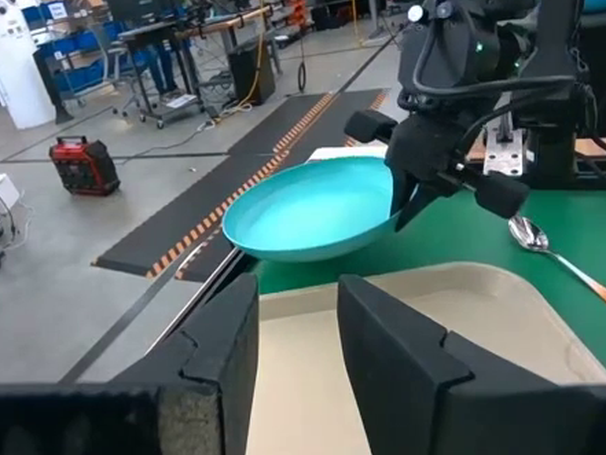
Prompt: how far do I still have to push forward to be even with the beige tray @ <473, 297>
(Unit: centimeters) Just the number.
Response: 30.3

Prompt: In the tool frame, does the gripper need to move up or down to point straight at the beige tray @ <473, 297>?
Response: down

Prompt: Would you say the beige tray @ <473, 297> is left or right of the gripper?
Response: right

